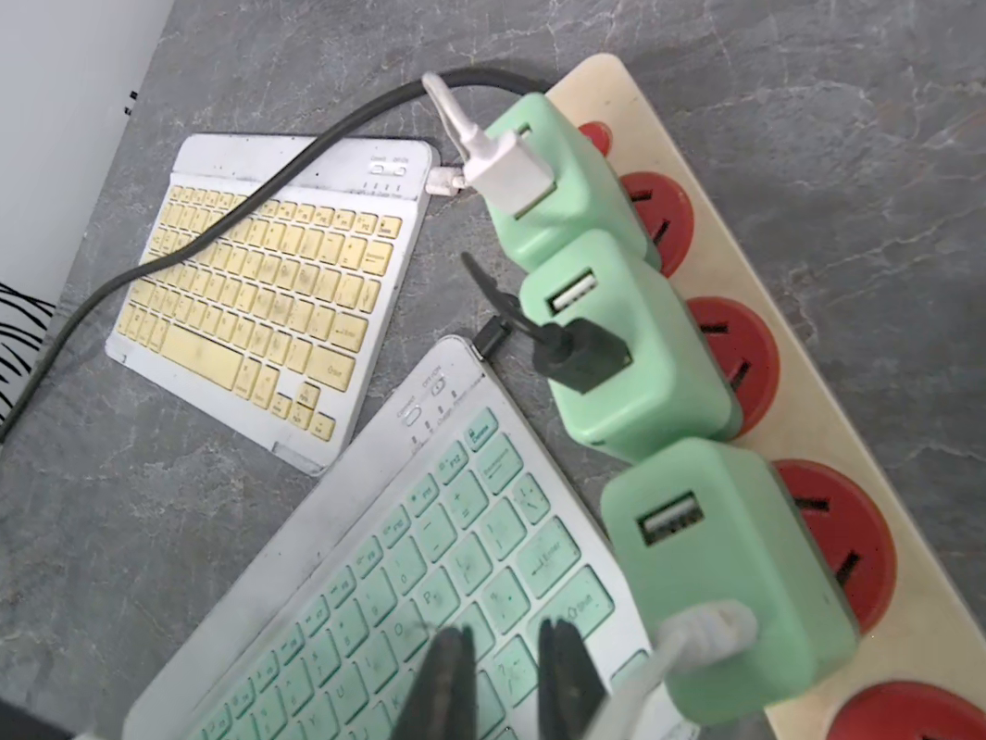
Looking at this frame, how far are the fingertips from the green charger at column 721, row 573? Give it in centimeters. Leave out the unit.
3.7
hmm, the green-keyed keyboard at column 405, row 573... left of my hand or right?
left
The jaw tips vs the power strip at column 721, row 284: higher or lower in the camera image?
lower
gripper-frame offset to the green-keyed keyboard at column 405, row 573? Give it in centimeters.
left: 3.8, down: 9.7, forward: 9.9
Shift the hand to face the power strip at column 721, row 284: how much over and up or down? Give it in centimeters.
right: 5.7, up: 1.7
